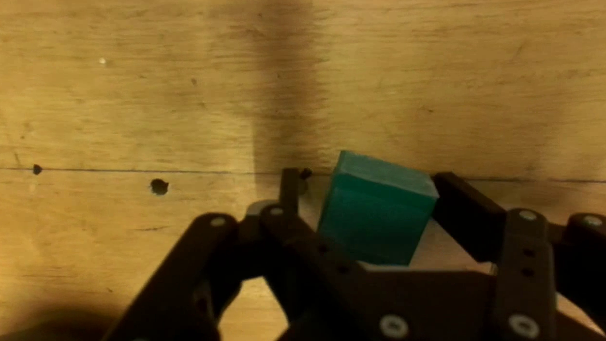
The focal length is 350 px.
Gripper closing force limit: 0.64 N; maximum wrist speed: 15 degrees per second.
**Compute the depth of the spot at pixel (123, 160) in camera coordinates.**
18.2 cm

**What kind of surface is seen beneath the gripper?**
A light wooden surface

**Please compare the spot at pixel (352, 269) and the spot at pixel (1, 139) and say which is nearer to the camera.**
The spot at pixel (352, 269)

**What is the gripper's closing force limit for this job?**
The gripper's closing force limit is 0.64 N.

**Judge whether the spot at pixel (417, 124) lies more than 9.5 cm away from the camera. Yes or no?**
Yes

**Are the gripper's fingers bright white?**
No, the gripper's fingers are black.

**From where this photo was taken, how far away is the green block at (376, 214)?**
14.1 cm

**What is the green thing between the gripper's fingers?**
It is a green block.

